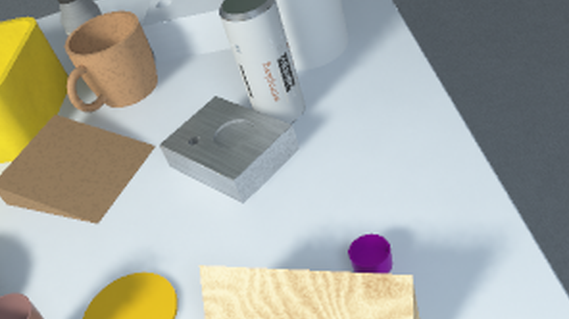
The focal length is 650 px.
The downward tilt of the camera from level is 41°.
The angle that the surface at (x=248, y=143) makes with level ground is 6°.
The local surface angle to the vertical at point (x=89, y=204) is 77°.
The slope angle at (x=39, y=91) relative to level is 90°.
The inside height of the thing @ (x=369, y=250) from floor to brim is 0.015 m.
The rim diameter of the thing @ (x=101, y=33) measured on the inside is 0.080 m.
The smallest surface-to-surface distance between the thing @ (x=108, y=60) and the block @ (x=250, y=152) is 0.115 m.
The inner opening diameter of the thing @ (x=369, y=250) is 0.029 m.
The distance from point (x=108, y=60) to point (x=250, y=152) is 0.222 m.
